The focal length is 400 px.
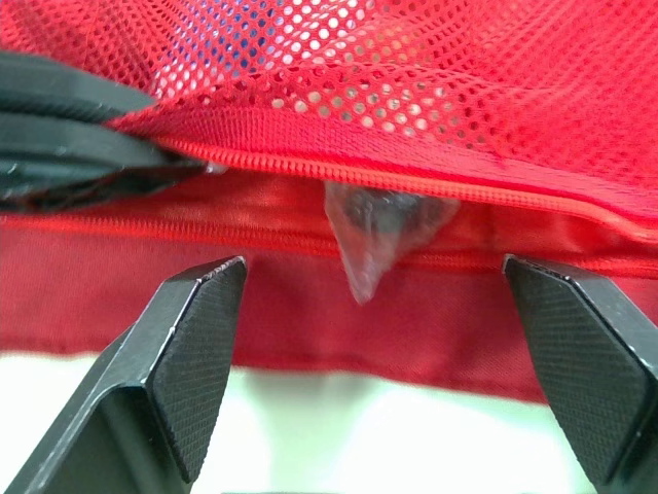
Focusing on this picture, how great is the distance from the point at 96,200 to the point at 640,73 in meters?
0.150

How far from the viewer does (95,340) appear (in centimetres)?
10.7

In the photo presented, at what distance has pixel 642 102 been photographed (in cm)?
11.0

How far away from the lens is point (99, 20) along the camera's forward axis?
118mm

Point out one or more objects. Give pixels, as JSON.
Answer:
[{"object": "clear plastic packet", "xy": [375, 232]}]

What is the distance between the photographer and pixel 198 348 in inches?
2.79

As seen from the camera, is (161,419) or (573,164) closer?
(161,419)

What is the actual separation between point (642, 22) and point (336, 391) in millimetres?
140

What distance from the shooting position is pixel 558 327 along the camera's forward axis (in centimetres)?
7.8

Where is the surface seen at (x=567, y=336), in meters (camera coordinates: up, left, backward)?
(-0.017, -0.045, -0.075)

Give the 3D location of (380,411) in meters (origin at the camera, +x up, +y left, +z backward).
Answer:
(-0.044, -0.013, -0.106)

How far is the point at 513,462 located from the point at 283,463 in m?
0.059

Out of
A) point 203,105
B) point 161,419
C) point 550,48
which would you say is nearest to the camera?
point 161,419

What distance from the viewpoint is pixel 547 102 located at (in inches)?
4.07

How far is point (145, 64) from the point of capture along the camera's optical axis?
0.113 metres

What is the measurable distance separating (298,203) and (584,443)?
0.267 feet

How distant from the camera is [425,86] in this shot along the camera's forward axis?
0.306 ft
